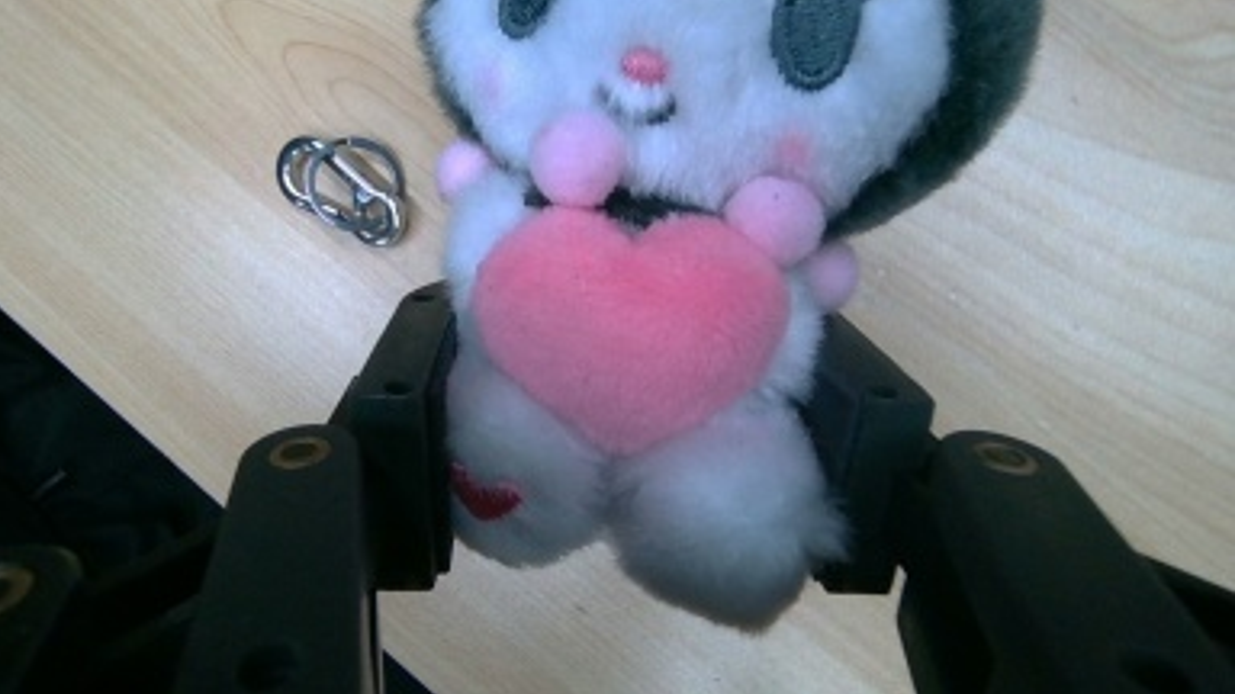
[INFO] object width the silver clip: 4cm
[INFO] camera range to the silver clip: 23cm
